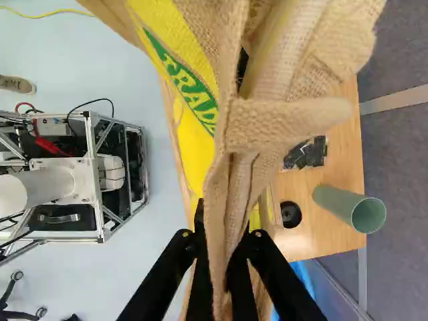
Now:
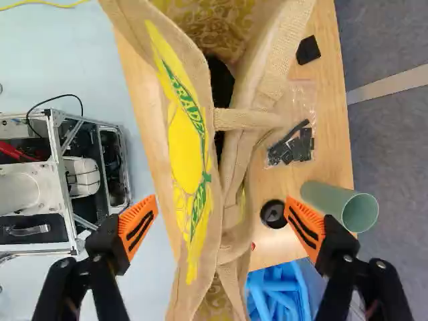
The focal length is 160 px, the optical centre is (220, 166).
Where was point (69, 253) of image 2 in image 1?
[96, 240]
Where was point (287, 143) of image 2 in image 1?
[302, 149]
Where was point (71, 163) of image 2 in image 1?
[101, 160]
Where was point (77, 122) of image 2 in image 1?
[109, 123]
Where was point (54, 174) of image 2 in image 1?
[89, 169]
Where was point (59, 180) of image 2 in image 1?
[93, 175]
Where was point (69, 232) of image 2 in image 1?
[97, 221]
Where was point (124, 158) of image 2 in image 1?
[144, 157]
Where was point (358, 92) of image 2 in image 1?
[370, 104]
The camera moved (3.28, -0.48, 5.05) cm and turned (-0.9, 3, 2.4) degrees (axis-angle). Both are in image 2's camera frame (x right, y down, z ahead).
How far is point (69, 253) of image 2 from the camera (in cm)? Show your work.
In image 1: (96, 240)
Lens distortion: too large to triangulate
Depth ≈ 60.0 cm
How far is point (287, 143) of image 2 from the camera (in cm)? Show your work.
In image 1: (302, 149)
Lens distortion: small
Corrected for the turn = (302, 149) rotated by (0.9, -3, -2.4) degrees = (291, 144)
Shift in x = 291 − 287 = 4 px, too small to triangulate
Depth ≈ 45.7 cm
